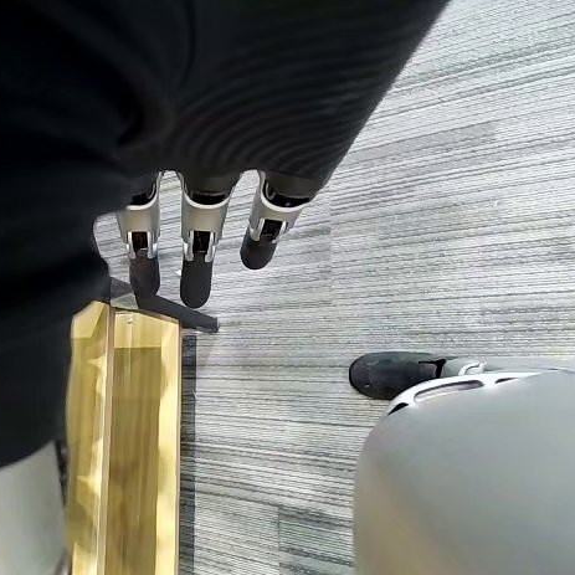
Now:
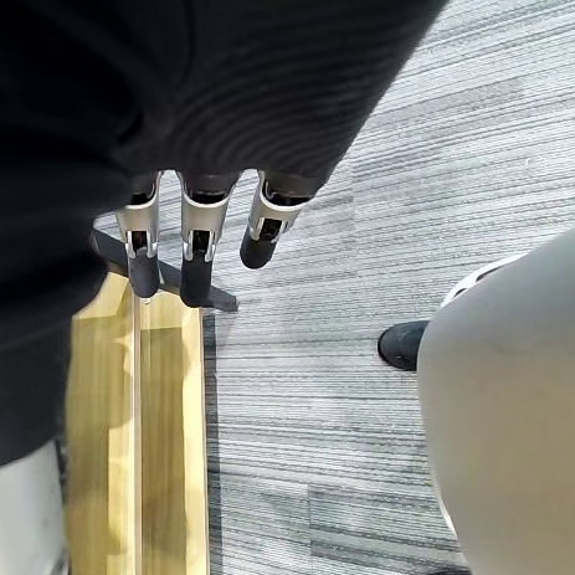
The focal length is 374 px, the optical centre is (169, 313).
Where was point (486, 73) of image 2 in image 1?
[460, 117]
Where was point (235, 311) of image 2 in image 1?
[216, 332]
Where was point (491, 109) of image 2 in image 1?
[463, 151]
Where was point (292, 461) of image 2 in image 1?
[264, 483]
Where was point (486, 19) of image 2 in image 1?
[462, 64]
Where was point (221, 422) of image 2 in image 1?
[198, 441]
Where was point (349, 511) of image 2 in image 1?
[317, 535]
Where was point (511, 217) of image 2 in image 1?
[478, 256]
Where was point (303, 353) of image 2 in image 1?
[278, 377]
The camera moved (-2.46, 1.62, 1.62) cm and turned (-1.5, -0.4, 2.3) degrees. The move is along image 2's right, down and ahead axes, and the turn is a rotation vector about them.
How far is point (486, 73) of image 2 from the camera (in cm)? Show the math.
In image 1: (460, 117)
Lens distortion: too large to triangulate
Estimated depth ≈ 46.9 cm
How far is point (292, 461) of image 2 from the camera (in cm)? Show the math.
In image 1: (264, 483)
Lens distortion: small
Corrected for the turn = (264, 483) rotated by (1.5, 0.4, -2.3) degrees = (272, 468)
Parallax in x = 272 − 292 = -20 px
Pixels from centre = 272 − 169 = 103 px
Depth = (focal length × move right − pixels from centre × move ahead) ÷ parallax = (374 × (-2.46) − 103 × 1.62) ÷ (-20) = (-920.04 − 166.86) ÷ (-20) = -1086.9 ÷ (-20) = 54.3 cm
